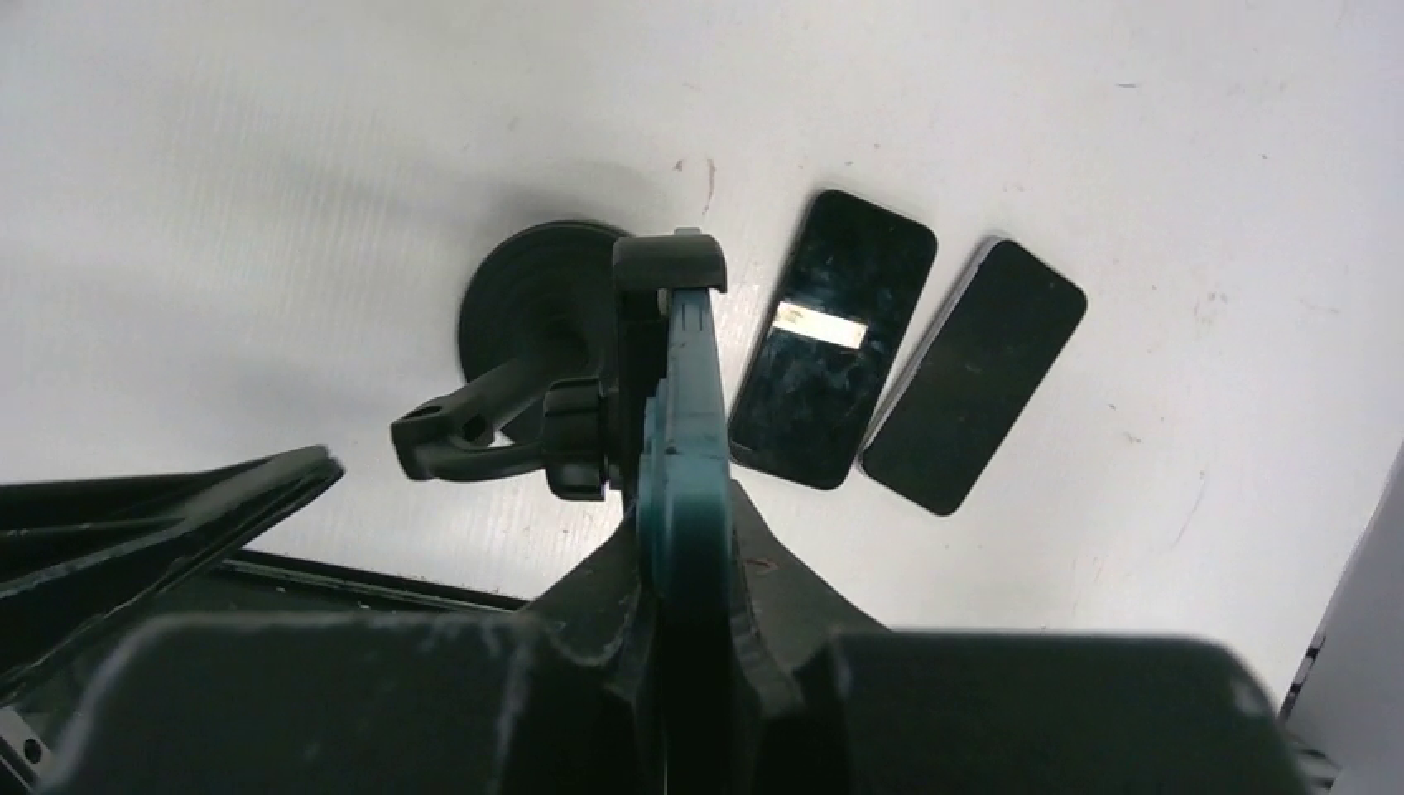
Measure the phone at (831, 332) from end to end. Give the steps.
Physical size ≈ 14.7 cm
Edges: (775, 474), (881, 208)
Size in the image = √((881 - 775)² + (474 - 208)²) = 286 px
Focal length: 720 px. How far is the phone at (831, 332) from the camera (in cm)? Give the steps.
Distance from the camera = focal length · physical size / size in the image = 720 · 14.7 / 286 = 37.0 cm
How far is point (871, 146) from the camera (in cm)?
35.8
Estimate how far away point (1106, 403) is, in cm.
41.5
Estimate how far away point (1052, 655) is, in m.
0.033
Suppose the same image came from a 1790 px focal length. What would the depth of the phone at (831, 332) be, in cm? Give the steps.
Distance from the camera = focal length · physical size / size in the image = 1790 · 14.7 / 286 = 92.0 cm
